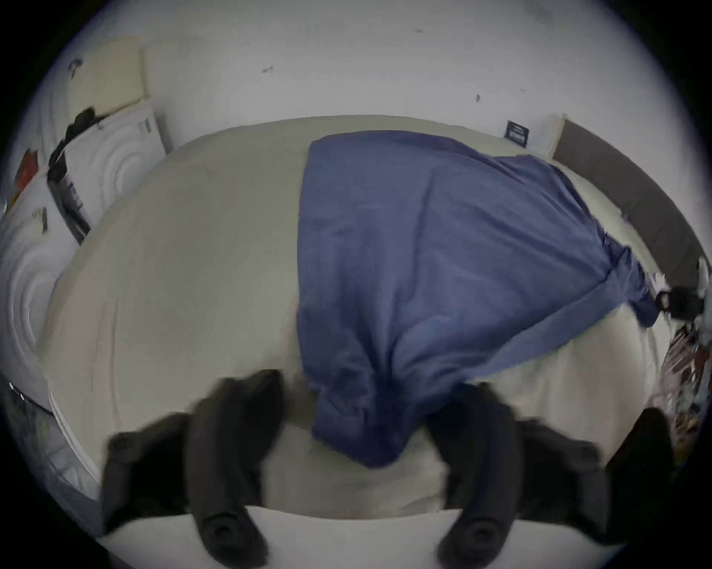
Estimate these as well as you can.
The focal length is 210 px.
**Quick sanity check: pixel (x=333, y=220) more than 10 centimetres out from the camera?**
yes

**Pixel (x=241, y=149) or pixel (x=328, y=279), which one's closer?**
pixel (x=328, y=279)

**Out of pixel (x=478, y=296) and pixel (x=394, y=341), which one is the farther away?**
pixel (x=478, y=296)

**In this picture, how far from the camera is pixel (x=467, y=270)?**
~18.1 centimetres

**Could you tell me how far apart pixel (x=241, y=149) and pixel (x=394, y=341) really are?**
~53.3 centimetres

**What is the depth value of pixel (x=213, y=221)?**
~20.3 centimetres

